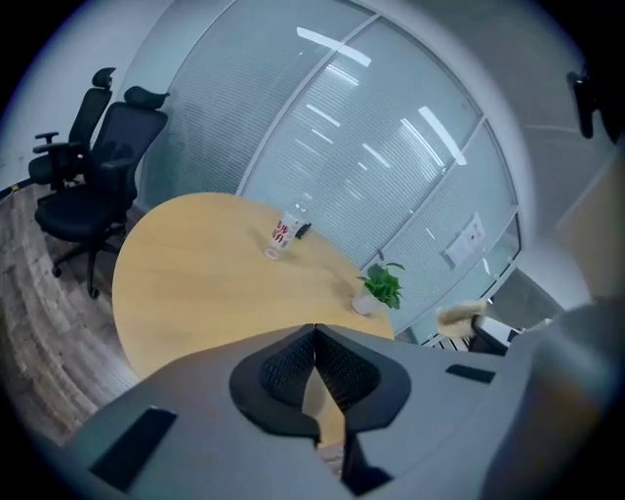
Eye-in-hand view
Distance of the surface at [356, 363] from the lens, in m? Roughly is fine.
0.06
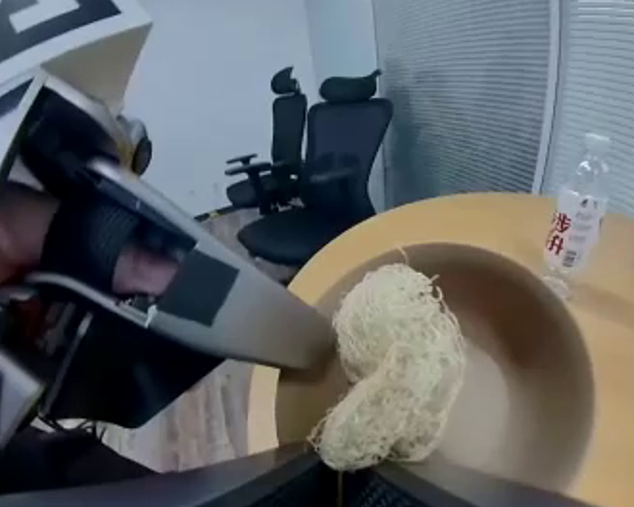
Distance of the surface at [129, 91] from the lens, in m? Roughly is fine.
2.47
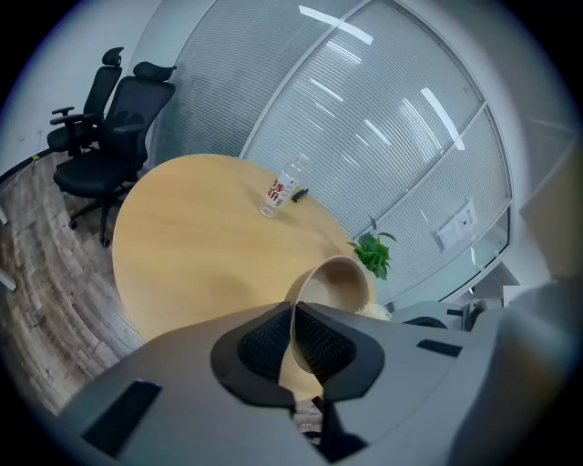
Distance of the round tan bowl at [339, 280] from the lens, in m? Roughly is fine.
0.15
